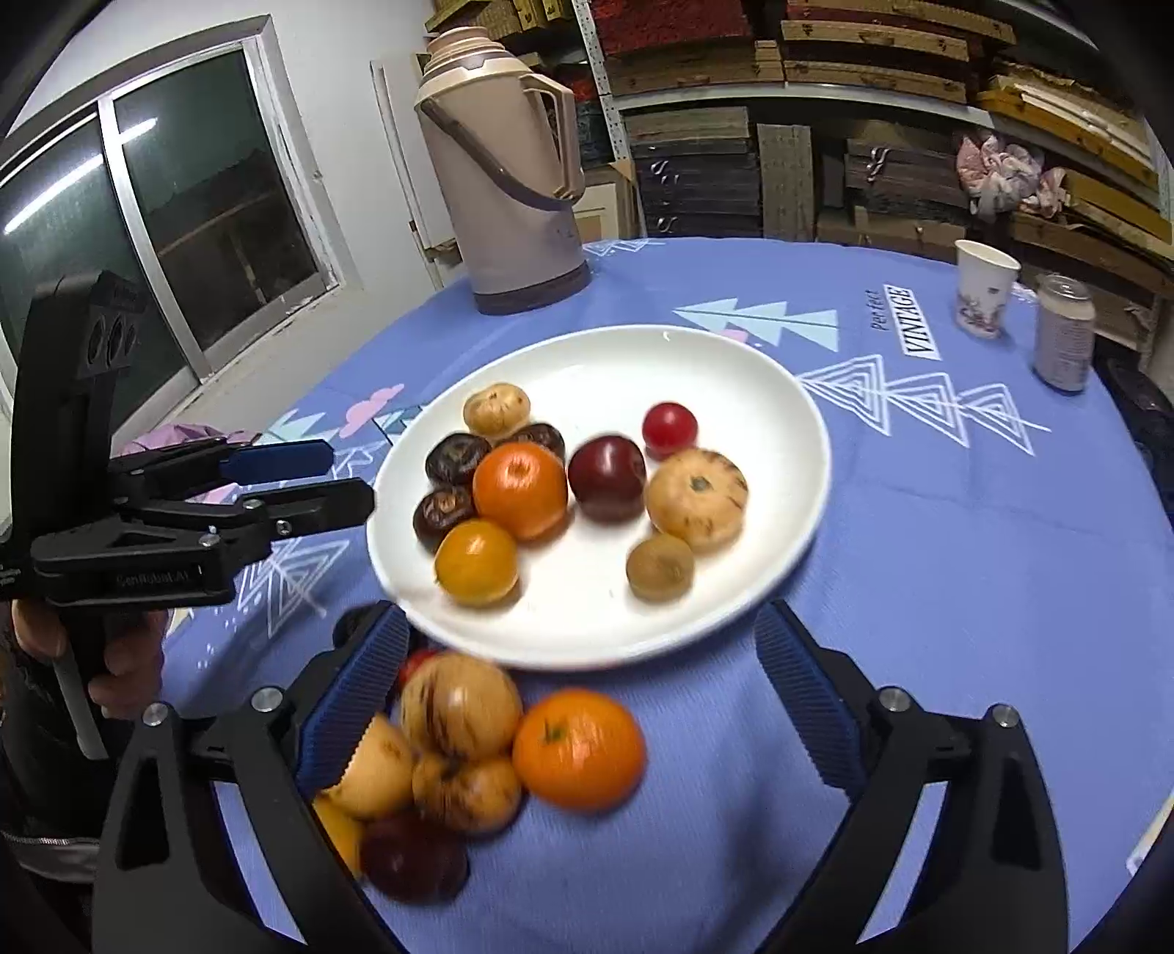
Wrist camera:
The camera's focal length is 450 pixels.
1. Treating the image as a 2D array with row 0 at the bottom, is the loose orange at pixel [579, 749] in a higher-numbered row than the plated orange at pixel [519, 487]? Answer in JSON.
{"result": "no"}
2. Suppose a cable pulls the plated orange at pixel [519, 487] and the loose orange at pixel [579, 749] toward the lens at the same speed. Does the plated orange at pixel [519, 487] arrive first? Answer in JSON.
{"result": "no"}
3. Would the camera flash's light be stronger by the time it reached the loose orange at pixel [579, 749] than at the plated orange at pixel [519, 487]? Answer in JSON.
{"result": "yes"}
